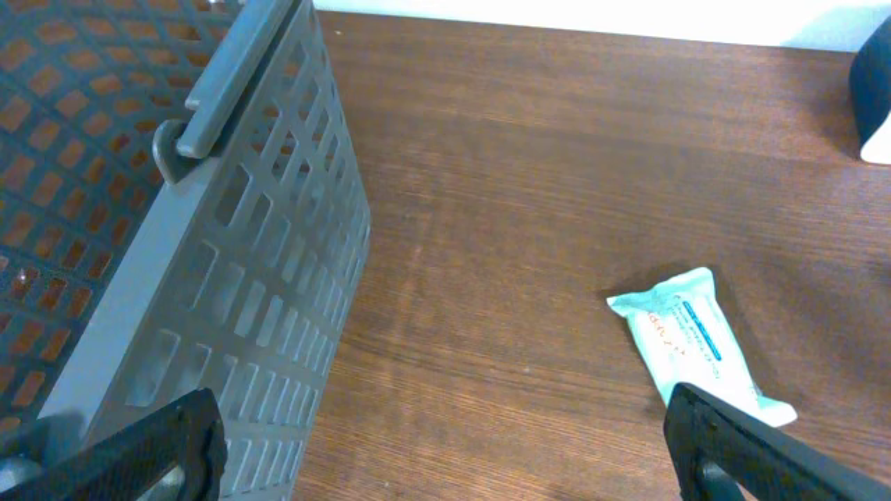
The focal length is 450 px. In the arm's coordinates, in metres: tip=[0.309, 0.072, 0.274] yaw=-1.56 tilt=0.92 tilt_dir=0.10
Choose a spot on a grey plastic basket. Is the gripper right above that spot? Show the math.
Grey plastic basket: at (215, 312)
Spot straight below the gripper: (489, 456)
Gap right in the image ≈ -0.106 m
Gap up in the image ≈ 0.048 m
Image right, in the arm's axes = (cos(yaw), sin(yaw)) = (cos(-1.56), sin(-1.56)) = (0.011, -1.000)
Image up, in the arm's axes = (-sin(yaw), cos(yaw)) = (1.000, 0.011)
Move = gap right · image right + gap up · image up = -0.106 · (0.011, -1.000) + 0.048 · (1.000, 0.011) = (0.047, 0.107) m
Goal = tip + move = (0.309, 0.072) + (0.047, 0.107) = (0.356, 0.179) m
Length of the move = √(0.047² + 0.107²) = 0.117 m
Lined up (within 0.02 m)? 0.117 ≥ 0.02, so no
